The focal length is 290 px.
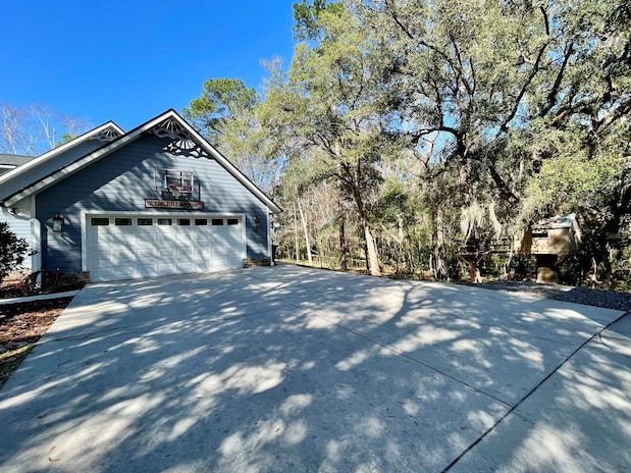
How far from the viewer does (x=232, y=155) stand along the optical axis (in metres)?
17.2

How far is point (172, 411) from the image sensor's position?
2.12 metres

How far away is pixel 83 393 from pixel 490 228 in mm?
9952

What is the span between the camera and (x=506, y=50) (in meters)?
6.26

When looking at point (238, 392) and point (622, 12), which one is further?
point (622, 12)

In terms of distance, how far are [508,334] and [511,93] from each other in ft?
22.8

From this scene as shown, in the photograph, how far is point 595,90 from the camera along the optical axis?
23.0ft

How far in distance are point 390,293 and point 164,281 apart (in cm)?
602

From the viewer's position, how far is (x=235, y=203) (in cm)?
1033

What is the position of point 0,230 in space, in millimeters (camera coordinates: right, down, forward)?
(-6972, -129, 6417)

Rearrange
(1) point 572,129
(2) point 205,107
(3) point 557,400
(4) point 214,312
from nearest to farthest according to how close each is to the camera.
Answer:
(3) point 557,400 → (4) point 214,312 → (1) point 572,129 → (2) point 205,107

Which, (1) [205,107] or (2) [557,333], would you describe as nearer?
(2) [557,333]

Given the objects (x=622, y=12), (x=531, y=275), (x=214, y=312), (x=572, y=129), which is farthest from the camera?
(x=531, y=275)

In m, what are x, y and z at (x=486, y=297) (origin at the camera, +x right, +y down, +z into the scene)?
(3.20, 1.13, 5.31)

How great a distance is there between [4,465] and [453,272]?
41.2 feet

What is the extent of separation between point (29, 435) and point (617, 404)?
4.10m

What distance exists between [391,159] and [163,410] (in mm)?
8330

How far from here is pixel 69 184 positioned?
7704 millimetres

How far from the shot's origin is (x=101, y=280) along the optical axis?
8053 millimetres

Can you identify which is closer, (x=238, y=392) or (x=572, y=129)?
(x=238, y=392)

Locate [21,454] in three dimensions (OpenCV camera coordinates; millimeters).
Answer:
(-1770, 1312, 1753)

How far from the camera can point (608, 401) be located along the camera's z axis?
2.12m

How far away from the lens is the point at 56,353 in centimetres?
324
